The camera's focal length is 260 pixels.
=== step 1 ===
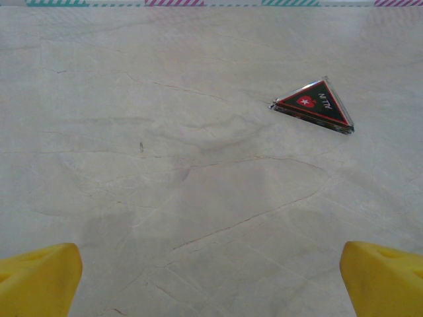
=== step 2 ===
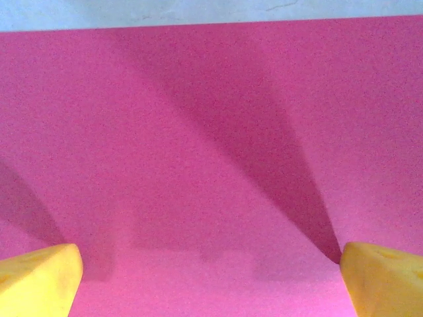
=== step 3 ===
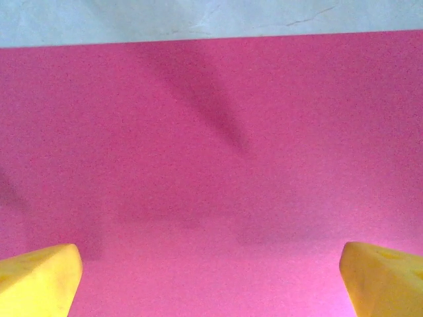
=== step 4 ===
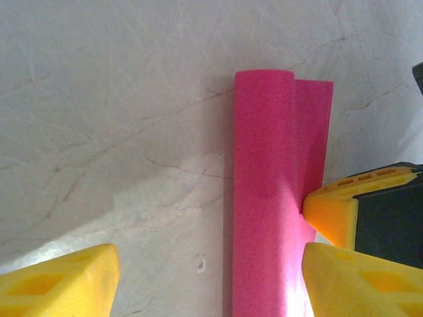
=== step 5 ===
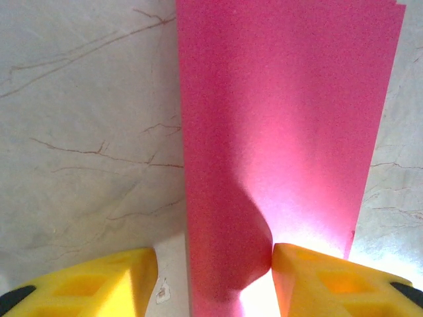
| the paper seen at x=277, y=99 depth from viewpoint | 8.1cm |
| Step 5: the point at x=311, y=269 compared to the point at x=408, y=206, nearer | The point at x=311, y=269 |
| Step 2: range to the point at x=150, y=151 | 8.9cm |
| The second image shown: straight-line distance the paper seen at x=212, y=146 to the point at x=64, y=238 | 6.5cm |
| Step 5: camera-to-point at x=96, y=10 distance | 6.2cm |
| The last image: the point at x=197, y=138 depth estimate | 7.5cm |
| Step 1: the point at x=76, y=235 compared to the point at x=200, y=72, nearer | The point at x=76, y=235 |
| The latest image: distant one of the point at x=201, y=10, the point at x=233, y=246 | The point at x=233, y=246 |
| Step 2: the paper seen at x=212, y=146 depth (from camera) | 8.8cm |
